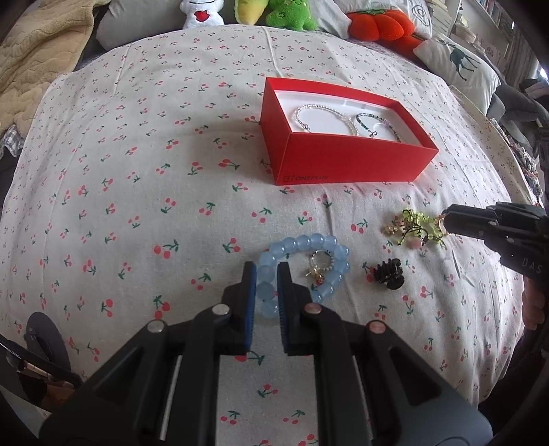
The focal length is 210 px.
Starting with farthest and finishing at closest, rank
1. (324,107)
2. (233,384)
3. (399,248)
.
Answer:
(324,107) > (399,248) > (233,384)

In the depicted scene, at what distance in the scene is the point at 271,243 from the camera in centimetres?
15.1

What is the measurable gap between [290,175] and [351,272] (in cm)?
9.1

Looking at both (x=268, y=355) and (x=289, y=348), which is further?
(x=268, y=355)

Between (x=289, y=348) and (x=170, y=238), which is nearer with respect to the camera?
(x=289, y=348)

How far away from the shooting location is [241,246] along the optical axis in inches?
5.79

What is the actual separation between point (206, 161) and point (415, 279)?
21.4cm

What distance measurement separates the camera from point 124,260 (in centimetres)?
13.1

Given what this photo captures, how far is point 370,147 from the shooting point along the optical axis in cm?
14.9

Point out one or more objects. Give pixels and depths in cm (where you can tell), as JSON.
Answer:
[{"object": "black hair clip", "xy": [389, 274], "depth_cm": 13.6}, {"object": "blue bead bracelet", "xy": [309, 271]}]

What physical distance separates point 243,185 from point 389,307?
153mm

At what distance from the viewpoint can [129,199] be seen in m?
0.154

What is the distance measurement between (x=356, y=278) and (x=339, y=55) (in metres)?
0.438

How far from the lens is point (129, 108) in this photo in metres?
0.221

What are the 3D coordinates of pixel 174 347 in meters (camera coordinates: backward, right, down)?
(-0.061, -0.033, 0.048)

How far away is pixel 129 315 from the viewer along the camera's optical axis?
113 mm

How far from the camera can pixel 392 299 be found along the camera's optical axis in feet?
0.443

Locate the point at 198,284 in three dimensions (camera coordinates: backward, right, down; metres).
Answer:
(-0.131, -0.045, 0.045)
